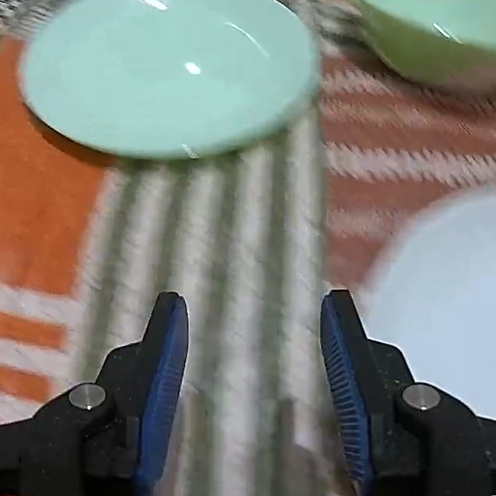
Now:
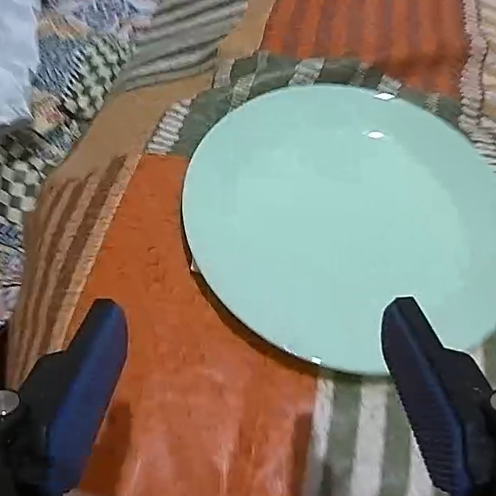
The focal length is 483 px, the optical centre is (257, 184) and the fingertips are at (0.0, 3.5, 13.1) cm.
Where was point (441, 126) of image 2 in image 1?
out of view
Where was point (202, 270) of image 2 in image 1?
[33, 106]
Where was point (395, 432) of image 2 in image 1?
[171, 206]
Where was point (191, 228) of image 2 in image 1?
[28, 80]
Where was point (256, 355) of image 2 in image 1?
[62, 157]
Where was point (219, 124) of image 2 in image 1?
[65, 13]
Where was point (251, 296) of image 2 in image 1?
[67, 117]
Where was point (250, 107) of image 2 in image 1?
out of view
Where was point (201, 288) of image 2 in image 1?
[30, 119]
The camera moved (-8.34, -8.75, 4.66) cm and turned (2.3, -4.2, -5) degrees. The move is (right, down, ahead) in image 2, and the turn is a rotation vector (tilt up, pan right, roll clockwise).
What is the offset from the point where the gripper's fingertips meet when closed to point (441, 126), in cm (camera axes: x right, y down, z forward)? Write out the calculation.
In image 1: out of view, so can't triangulate
Depth by eye ≈ 28.9 cm
Right of the camera ≈ 11.7 cm
Down from the camera ≈ -3.7 cm
From the fingertips = (right, down, depth) - fingertips = (11.7, -3.7, 28.9) - (0.0, 3.5, 13.1) = (11.7, -7.2, 15.8) cm
If I closed now, would that point be between the fingertips? no
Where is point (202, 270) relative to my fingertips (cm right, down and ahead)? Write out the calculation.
In image 1: (33, 106)
Lens distortion: too large to triangulate
Depth by eye ≈ 21.1 cm
Right of the camera = (x - centre x) × depth / focal length = (202 - 257) × 21.1 / 483 = -2.4 cm
Down from the camera = (y - centre y) × depth / focal length = (270 - 184) × 21.1 / 483 = 3.8 cm
From the fingertips = (right, down, depth) - fingertips = (-2.4, 3.8, 21.1) - (0.0, 3.5, 13.1) = (-2.4, 0.3, 8.0) cm
If I closed now, would that point be between the fingertips? no
